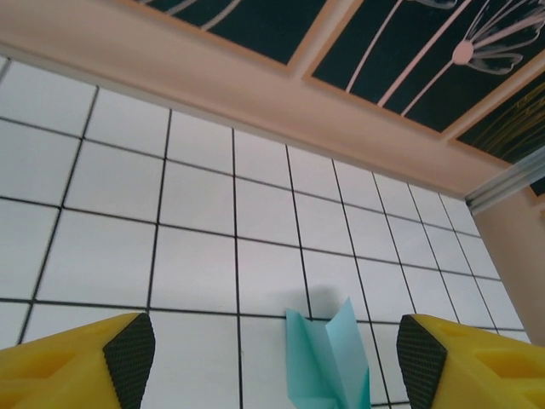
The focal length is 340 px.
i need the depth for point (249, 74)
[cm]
51.2 centimeters

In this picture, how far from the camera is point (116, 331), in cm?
7.8 centimeters

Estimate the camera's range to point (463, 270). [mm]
645 millimeters

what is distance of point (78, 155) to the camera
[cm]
39.3 centimeters

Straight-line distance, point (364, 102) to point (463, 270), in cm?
37.5 centimeters

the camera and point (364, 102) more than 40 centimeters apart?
Yes

